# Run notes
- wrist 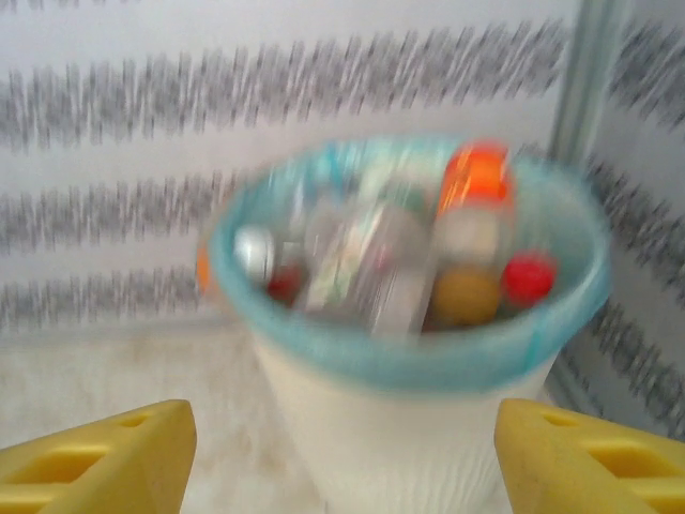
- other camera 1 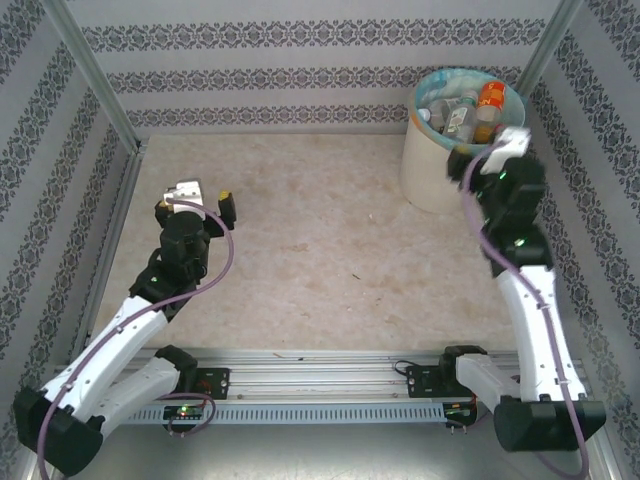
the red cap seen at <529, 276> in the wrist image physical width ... 2.9 centimeters
